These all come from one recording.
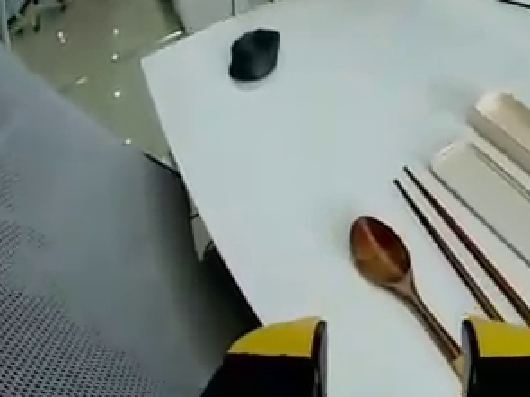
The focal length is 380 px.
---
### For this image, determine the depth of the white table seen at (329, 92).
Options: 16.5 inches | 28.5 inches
16.5 inches

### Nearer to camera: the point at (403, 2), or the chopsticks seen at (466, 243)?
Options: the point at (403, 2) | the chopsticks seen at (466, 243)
the chopsticks seen at (466, 243)

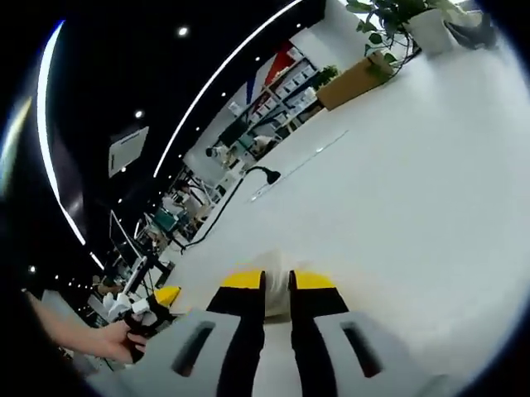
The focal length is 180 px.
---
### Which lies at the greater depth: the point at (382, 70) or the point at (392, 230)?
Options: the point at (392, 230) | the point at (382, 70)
the point at (382, 70)

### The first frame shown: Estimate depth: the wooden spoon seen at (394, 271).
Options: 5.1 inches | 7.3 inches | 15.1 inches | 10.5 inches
10.5 inches

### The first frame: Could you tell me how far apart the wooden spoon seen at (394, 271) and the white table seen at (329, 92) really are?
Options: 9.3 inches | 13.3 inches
9.3 inches

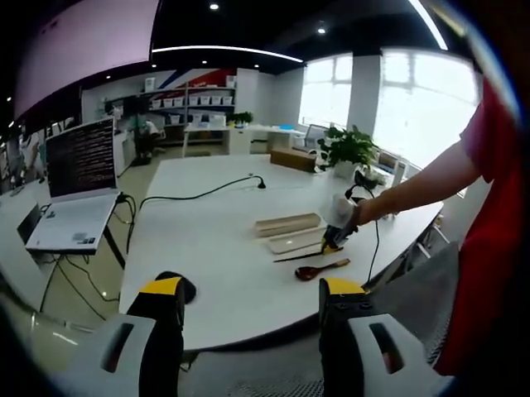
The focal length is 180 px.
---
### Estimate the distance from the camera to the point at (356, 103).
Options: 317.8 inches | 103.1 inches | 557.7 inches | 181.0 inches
103.1 inches

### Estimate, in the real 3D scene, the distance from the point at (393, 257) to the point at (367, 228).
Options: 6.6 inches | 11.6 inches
6.6 inches

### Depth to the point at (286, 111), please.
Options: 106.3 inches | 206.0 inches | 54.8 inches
206.0 inches

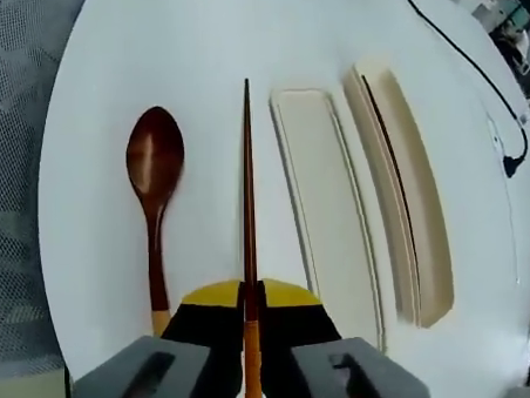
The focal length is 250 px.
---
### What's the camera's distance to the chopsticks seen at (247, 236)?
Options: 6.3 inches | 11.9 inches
6.3 inches

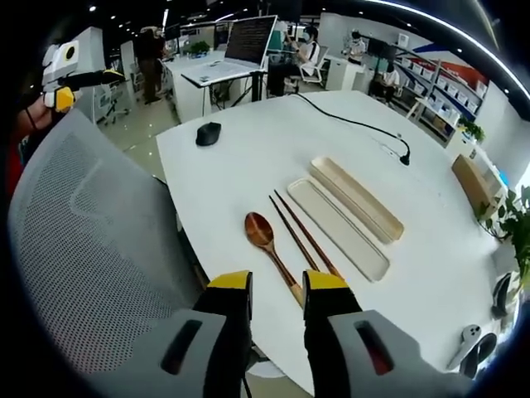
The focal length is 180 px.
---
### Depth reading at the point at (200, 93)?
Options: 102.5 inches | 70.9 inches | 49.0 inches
70.9 inches

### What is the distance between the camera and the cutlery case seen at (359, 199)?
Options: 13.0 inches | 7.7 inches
13.0 inches

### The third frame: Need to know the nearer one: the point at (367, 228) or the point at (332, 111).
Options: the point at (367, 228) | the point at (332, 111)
the point at (367, 228)

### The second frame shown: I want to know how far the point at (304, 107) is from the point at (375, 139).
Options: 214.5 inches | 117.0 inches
117.0 inches

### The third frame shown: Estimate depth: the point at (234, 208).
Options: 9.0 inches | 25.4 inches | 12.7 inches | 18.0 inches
25.4 inches

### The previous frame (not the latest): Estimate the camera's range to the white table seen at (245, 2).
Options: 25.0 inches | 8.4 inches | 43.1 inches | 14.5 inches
8.4 inches

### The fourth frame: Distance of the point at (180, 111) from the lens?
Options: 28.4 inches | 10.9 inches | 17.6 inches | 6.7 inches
6.7 inches

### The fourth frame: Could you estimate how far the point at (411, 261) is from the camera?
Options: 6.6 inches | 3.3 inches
6.6 inches

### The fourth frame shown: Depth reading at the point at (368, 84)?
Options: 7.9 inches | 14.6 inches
7.9 inches

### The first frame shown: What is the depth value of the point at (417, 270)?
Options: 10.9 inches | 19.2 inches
10.9 inches

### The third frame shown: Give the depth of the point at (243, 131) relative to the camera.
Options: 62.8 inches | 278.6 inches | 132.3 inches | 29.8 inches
132.3 inches

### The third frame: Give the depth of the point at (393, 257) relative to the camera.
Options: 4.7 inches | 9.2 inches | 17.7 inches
17.7 inches

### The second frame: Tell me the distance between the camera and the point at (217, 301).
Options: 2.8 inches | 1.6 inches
2.8 inches

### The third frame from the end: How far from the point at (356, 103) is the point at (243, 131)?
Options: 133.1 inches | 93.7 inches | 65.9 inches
93.7 inches

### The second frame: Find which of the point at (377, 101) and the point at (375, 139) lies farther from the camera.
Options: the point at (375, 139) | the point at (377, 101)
the point at (377, 101)

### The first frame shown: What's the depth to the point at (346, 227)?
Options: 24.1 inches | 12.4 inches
12.4 inches

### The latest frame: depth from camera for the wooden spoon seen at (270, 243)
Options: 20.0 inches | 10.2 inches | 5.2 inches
10.2 inches

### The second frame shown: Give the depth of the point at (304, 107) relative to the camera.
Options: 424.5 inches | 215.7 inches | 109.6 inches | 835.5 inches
109.6 inches

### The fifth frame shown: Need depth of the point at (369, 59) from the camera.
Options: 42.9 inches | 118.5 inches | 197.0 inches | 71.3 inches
118.5 inches

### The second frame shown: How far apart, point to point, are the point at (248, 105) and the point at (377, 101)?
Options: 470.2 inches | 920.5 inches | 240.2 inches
240.2 inches

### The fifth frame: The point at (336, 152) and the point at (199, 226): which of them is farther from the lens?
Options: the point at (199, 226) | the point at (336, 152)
the point at (336, 152)

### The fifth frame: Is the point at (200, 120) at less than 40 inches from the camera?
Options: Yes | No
Yes

